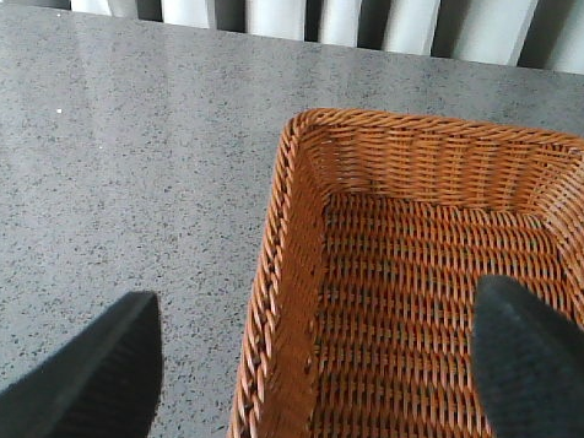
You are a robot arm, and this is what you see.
depth at point (415,209) = 17.8 in
depth at point (189,125) = 20.6 in
depth at point (561,22) = 23.8 in
depth at point (149,323) = 4.2 in
